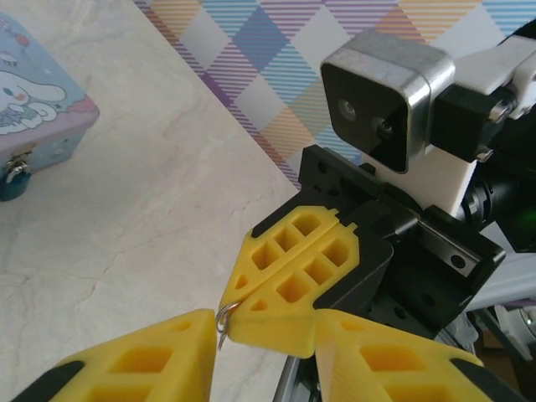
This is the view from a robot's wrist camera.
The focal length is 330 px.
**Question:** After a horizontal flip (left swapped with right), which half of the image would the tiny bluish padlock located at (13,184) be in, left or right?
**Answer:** Right.

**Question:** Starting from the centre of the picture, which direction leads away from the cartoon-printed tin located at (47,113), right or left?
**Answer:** Right.

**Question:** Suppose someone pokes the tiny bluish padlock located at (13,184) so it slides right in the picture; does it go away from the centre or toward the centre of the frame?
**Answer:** Toward the centre.

